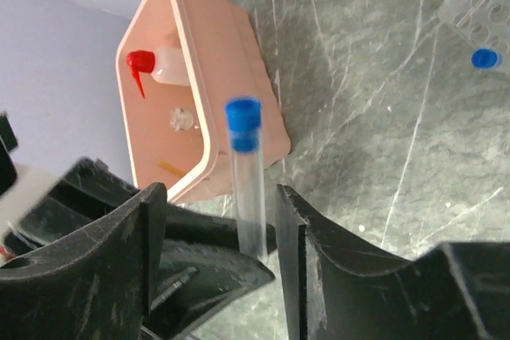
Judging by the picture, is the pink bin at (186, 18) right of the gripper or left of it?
left
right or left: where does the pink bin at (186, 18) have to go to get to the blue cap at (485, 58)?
right
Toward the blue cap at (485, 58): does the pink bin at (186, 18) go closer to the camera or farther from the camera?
closer
